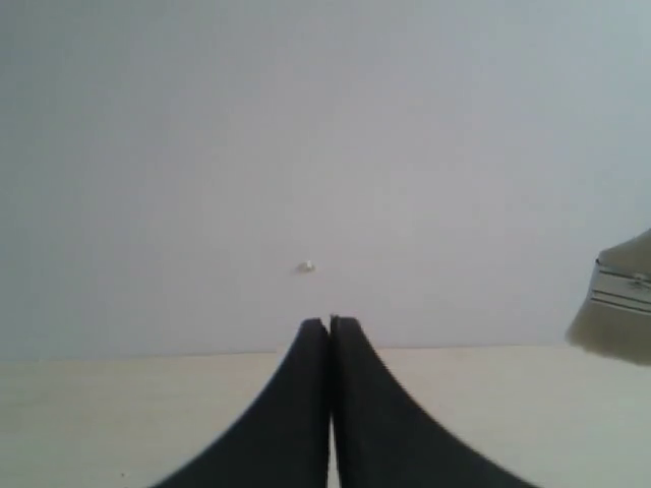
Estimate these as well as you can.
Is distance camera to the spot at pixel 591,61 smaller than 500 mm?
Nope
What's the z-distance of the spot at pixel 144,359 from the camera (mm)? No need to be exact. Digits only.
716
distance from camera to the spot at pixel 577,175 (mm)? No need to be exact. Digits only.
734
For my depth test, please say which of the spot at pixel 345,46 and the spot at pixel 577,238 is the farther object.
spot at pixel 577,238
How far back from the lens is the spot at pixel 133,224 (mm)? No need to be exact. Digits only.
645
How far is the spot at pixel 128,155 from where the picture was taken (mm)? No need to be exact. Digits only.
621
Taking depth into account, what's the distance between the spot at pixel 128,155 and the spot at pixel 577,175 (mm)? No need to be exact. Digits only.
620
